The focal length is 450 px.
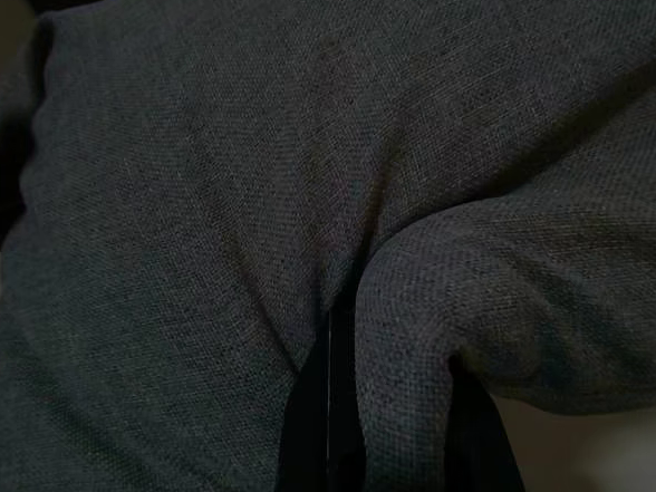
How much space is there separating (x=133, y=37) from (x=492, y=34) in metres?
0.09

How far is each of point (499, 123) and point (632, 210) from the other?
2.8 centimetres

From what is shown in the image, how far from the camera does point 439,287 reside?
0.07 m

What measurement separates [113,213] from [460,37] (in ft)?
0.28

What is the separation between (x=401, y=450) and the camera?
0.06 m

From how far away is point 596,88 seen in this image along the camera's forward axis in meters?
0.08

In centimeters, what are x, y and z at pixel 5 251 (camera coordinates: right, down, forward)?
(-9.0, 0.2, 12.8)

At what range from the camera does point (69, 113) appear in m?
0.12

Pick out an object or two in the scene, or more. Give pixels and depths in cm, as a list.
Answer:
- grey cloth (427, 307): 6.8 cm

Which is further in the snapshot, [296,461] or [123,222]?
[123,222]

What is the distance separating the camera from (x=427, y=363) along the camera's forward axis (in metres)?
0.07

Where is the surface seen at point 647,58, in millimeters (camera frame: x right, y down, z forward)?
(59, -35, 82)

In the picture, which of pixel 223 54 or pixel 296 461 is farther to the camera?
pixel 223 54

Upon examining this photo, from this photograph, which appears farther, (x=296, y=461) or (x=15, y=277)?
(x=15, y=277)

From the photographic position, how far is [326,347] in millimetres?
83

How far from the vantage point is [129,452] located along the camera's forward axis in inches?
3.92

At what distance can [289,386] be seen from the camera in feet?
0.31

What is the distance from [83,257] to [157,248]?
21 mm
